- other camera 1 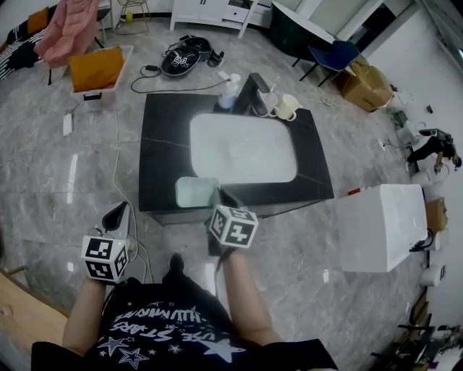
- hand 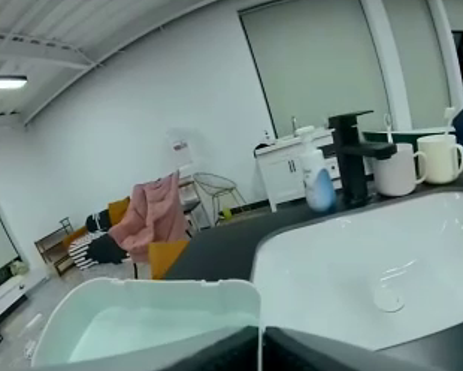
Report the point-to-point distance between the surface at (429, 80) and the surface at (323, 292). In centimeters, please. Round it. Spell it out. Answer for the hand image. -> three hundred fifty-nine centimetres
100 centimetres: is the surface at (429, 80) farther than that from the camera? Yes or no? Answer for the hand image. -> yes
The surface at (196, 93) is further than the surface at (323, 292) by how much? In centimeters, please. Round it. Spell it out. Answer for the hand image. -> two hundred sixty-eight centimetres
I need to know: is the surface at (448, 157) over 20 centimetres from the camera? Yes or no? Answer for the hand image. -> yes
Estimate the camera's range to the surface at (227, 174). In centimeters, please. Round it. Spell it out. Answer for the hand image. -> three hundred seven centimetres
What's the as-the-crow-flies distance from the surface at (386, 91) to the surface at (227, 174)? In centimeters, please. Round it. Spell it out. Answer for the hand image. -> two hundred forty centimetres
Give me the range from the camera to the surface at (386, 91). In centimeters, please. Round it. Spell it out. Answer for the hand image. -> two hundred forty-nine centimetres
